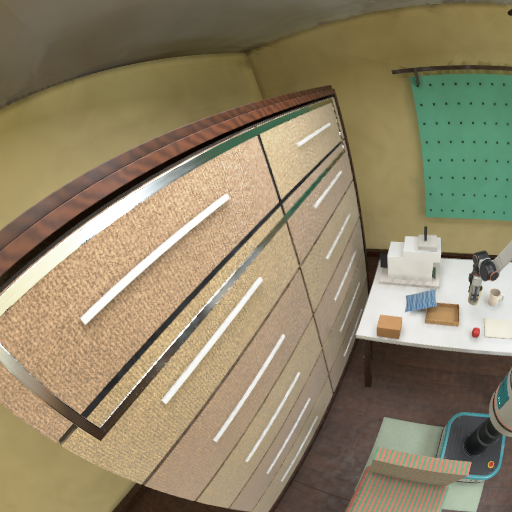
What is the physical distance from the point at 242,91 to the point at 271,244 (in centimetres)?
224.7

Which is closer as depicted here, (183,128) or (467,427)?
(183,128)

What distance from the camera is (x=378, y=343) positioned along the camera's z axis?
84.06 inches

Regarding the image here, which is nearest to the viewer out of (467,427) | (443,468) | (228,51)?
(443,468)

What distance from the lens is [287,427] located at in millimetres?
1210

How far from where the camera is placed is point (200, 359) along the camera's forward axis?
2.292ft

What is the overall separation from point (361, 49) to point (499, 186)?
1875 mm

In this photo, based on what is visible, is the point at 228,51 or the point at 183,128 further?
the point at 228,51

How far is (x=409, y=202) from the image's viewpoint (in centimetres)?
257.9

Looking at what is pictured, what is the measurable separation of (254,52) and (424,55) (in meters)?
1.801

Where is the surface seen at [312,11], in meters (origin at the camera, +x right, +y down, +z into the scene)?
(0.446, -1.930, 1.433)

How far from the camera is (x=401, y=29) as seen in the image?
152.2 centimetres

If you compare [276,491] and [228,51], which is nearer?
[276,491]

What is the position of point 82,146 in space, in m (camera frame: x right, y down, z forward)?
(-1.060, -0.669, 1.287)

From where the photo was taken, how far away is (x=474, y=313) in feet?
3.984

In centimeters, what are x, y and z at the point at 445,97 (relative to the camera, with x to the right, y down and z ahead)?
(166.5, -139.3, 162.0)

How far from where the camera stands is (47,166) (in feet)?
3.697

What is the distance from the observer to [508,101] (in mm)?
1258

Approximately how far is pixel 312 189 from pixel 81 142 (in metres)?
1.391

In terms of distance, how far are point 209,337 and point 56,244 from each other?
0.489 m

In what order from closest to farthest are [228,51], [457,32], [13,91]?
[13,91], [457,32], [228,51]

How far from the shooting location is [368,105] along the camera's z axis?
86.42 inches

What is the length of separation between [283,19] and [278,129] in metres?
1.508
